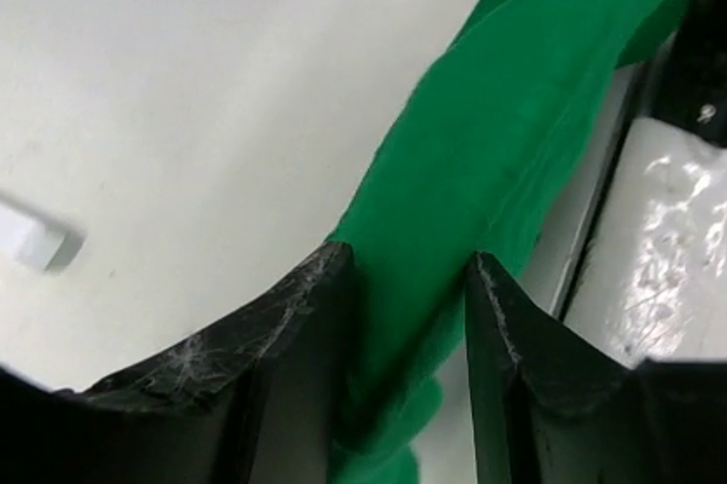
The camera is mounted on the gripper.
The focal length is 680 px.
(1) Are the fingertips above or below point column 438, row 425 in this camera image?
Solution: Above.
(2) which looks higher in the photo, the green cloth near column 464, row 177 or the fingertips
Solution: The green cloth near column 464, row 177.
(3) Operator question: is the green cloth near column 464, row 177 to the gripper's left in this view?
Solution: No.
